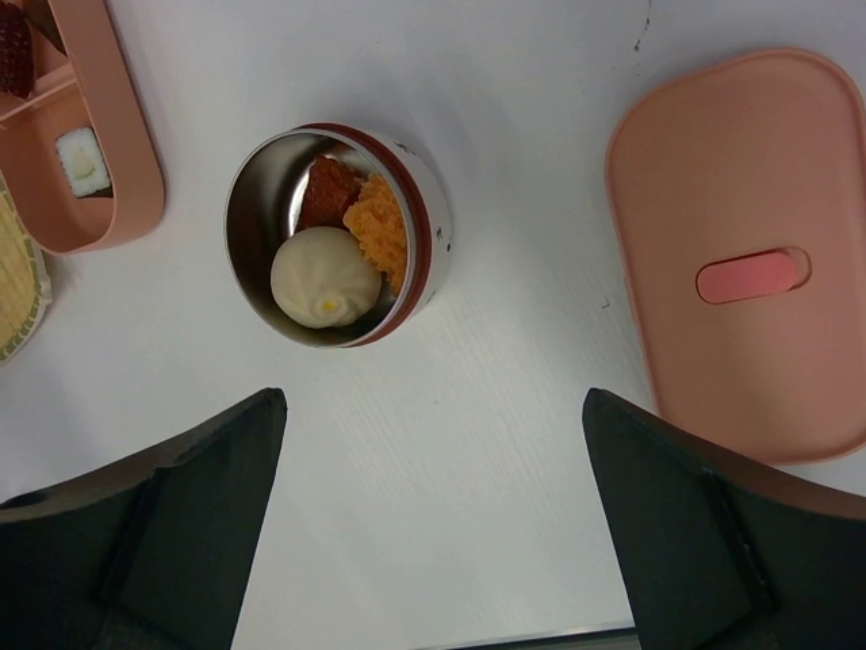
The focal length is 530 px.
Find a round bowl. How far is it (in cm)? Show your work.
Position in the image: (263, 209)
Opposite edges: (226, 235), (451, 235)
Apparent size = 451 - 226 = 225 px
True size ≈ 12.0 cm
Depth = focal length × true size / apparent size = 530 × 12.0 / 225 = 28.3 cm
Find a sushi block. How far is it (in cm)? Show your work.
Position in the image: (79, 152)
Opposite edges: (72, 132), (95, 197)
Apparent size = √((95 - 72)² + (197 - 132)²) = 69 px
True size ≈ 4.2 cm
Depth = focal length × true size / apparent size = 530 × 4.2 / 69 = 32.3 cm
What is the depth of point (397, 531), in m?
0.37
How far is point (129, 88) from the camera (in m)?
0.34
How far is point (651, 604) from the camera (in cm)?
10.4
